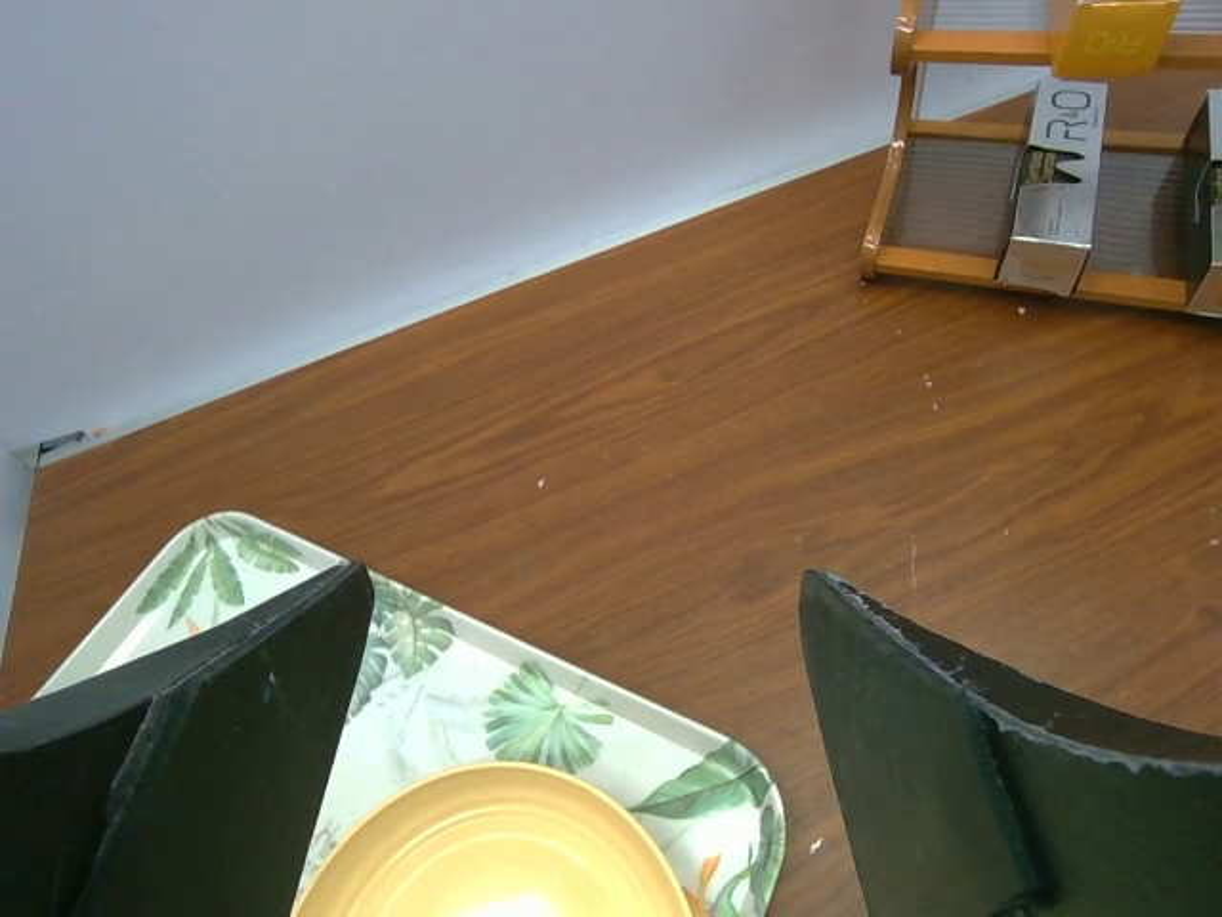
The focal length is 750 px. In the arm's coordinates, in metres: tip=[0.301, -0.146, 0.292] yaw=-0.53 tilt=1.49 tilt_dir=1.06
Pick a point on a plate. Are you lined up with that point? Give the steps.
Plate: at (503, 839)
Spot straight below the gripper: (708, 844)
Gap right in the image ≈ -0.101 m
Gap up in the image ≈ 0.004 m
Image right, in the arm's axes = (cos(yaw), sin(yaw)) = (cos(-0.53), sin(-0.53)) = (0.863, -0.506)
Image up, in the arm's axes = (-sin(yaw), cos(yaw)) = (0.506, 0.863)
Move = gap right × image right + gap up × image up = -0.101 × (0.863, -0.506) + 0.004 × (0.506, 0.863) = (-0.085, 0.055) m
Goal = tip + move = (0.301, -0.146) + (-0.085, 0.055) = (0.216, -0.091) m
Length of the move = √((-0.085)² + 0.055²) = 0.101 m
Lined up (within 0.02 m)? 0.101 ≥ 0.02, so no
